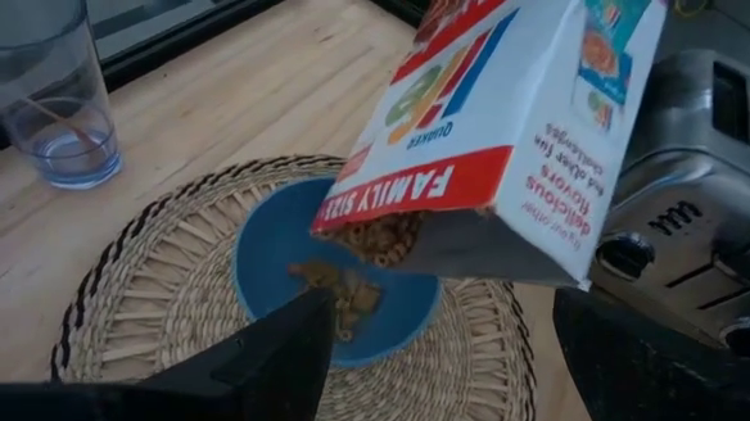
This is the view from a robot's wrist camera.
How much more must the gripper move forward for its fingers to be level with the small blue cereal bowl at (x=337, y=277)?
The approach-axis offset between the TCP and the small blue cereal bowl at (x=337, y=277) is 21.6cm.
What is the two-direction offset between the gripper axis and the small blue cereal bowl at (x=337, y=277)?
The sideways and vertical offset from the gripper's axis to the small blue cereal bowl at (x=337, y=277) is 7.4cm to the left and 9.6cm down.
